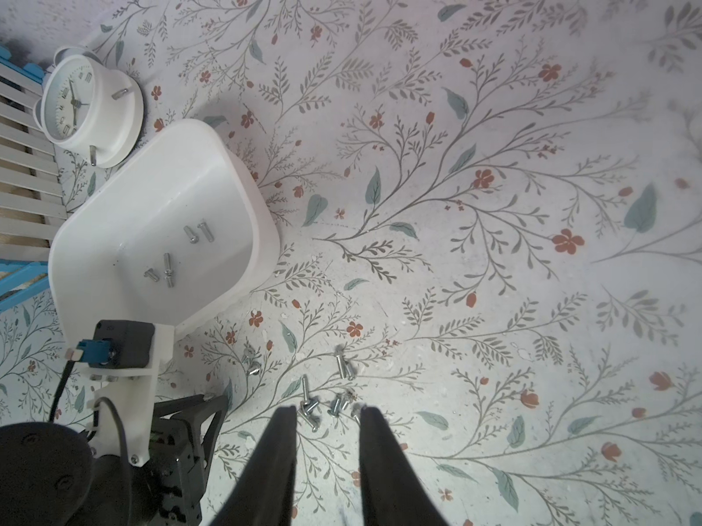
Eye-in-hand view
How far back from the lens is the spot at pixel 143,290?

33.7 cm

Farther one, the spot at pixel 91,190 or the spot at pixel 302,471?

the spot at pixel 91,190

What is the depth value of the spot at pixel 425,18?

27.2 cm

Compute the depth of the spot at pixel 243,377 in camera coordinates.

30.3 cm

Along the optical axis, what's the offset from the spot at pixel 440,58 to the spot at pixel 113,265?

7.7 cm

